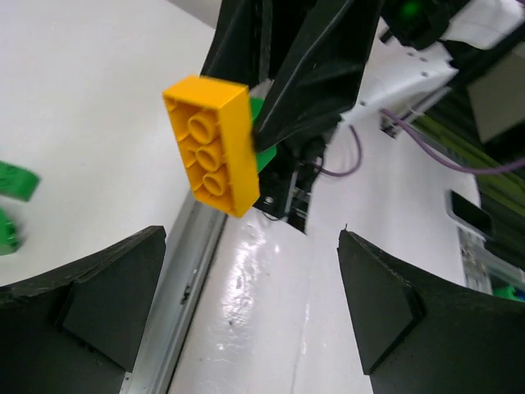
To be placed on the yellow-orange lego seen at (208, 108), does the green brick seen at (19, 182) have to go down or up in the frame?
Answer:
up
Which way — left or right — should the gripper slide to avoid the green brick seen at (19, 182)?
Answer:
right
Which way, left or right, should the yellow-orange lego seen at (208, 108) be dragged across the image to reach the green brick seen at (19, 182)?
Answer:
left
